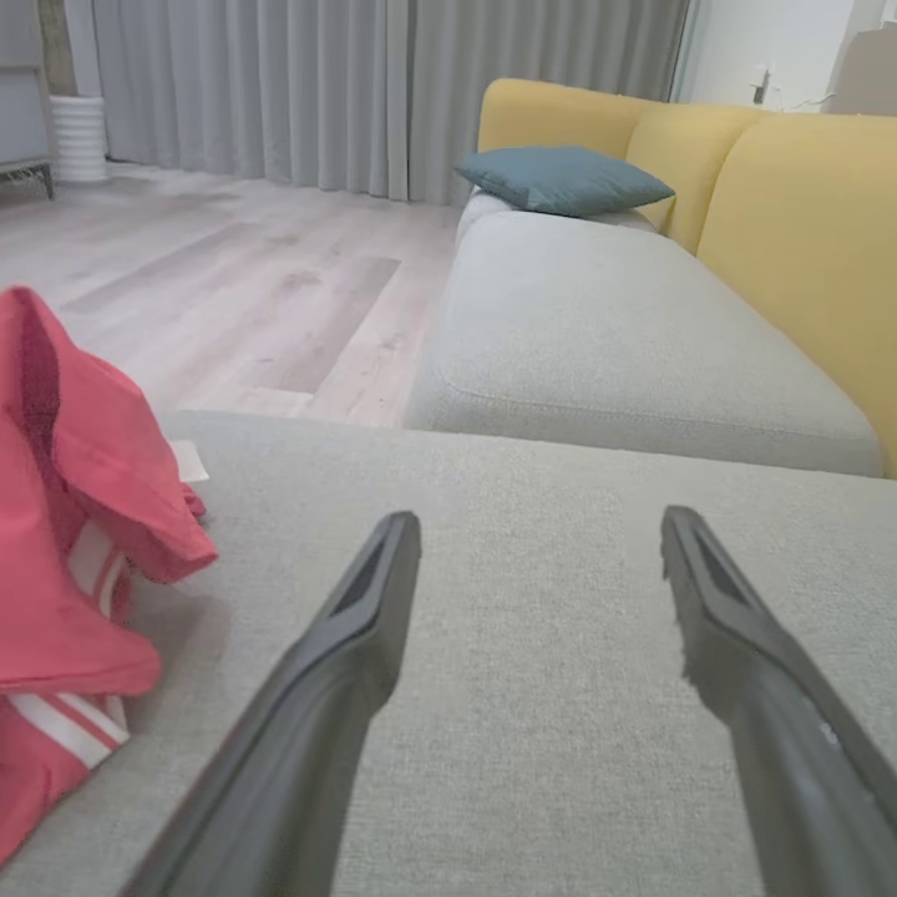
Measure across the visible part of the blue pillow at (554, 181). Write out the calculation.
True span ≈ 54.2 cm
Endpoints: (470, 181), (660, 181)
Span in pixels = 660 − 470 = 190 px
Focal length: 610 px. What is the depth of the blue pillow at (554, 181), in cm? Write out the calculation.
Distance = focal length × true span / span in pixels = 610 × 54.2 / 190 = 174.0 cm
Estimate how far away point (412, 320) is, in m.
1.79
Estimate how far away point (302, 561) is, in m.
0.33
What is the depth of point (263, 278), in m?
1.92
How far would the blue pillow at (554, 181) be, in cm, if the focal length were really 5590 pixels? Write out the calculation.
Distance = focal length × true span / span in pixels = 5590 × 54.2 / 190 = 1594.6 cm
